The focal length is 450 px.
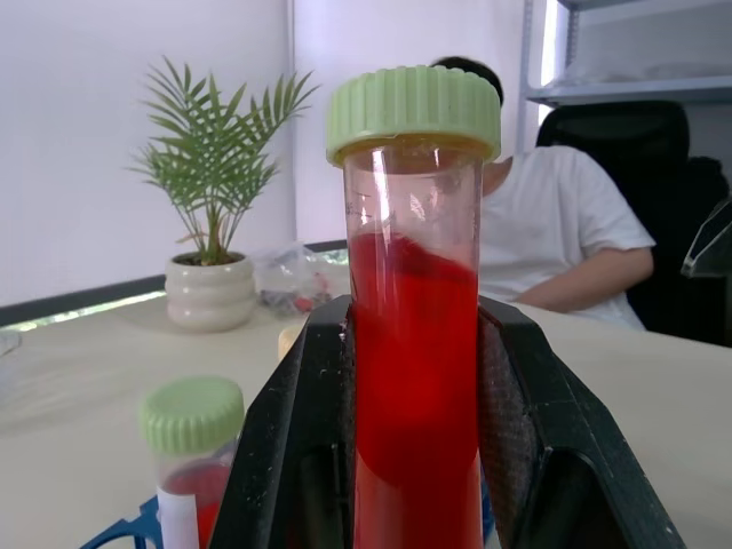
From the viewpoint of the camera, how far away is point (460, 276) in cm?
8.0

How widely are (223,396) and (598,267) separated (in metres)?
0.86

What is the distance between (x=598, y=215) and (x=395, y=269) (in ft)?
3.01

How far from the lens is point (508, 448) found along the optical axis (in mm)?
67

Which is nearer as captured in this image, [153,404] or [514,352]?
[514,352]

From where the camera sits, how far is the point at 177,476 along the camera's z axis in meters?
0.15

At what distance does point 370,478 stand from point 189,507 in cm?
10.0

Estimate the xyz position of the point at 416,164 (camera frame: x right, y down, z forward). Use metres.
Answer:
(0.009, -0.019, 0.077)

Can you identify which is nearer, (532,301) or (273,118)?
(273,118)

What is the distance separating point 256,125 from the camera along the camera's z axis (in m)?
0.49

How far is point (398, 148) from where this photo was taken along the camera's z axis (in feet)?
0.25

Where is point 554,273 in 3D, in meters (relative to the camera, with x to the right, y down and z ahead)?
(0.386, -0.004, 0.924)

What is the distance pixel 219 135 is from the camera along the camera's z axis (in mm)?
468

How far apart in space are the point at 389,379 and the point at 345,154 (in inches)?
1.62

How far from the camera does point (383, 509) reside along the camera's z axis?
8.6cm

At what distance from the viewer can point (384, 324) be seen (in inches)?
3.20

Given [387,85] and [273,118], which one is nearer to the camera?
[387,85]

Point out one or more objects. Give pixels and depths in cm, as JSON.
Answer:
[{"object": "ribbed pale green cap", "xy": [414, 109], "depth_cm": 7.2}, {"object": "white shirt", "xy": [549, 240], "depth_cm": 91.3}, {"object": "white pot", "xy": [211, 295], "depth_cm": 50.0}]
